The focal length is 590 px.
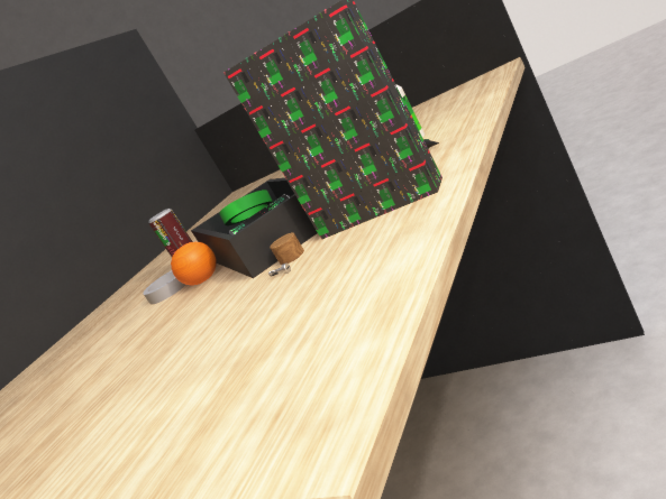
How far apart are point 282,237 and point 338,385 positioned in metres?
0.454

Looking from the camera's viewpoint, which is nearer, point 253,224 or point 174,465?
point 174,465

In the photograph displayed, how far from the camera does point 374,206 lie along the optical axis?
89.5 cm

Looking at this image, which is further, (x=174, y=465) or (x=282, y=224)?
(x=282, y=224)

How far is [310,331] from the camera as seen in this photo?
0.660 metres

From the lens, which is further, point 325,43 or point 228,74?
point 228,74

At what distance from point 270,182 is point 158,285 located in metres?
0.310

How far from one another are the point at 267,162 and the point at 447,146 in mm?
889

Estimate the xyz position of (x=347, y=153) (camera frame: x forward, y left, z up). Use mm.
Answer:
(867, -21, 141)

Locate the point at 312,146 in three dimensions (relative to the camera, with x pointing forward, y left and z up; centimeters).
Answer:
(87.7, 3.0, 15.3)

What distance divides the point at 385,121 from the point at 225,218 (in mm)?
403

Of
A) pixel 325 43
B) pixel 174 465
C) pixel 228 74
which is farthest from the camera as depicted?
pixel 228 74

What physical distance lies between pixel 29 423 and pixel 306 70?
2.176 ft

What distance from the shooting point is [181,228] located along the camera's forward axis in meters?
1.198

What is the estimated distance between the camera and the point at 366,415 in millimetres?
467

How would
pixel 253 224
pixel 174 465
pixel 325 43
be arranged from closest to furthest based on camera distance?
1. pixel 174 465
2. pixel 325 43
3. pixel 253 224

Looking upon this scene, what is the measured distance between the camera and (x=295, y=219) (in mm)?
975

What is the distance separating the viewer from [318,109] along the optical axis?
0.848 meters

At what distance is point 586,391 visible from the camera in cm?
161.7

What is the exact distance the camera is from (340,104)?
83.6 cm

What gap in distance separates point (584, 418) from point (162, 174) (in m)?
1.324

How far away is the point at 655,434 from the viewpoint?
1.391 meters

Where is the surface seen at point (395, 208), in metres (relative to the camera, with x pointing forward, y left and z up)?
(0.887, -0.094, 0.062)
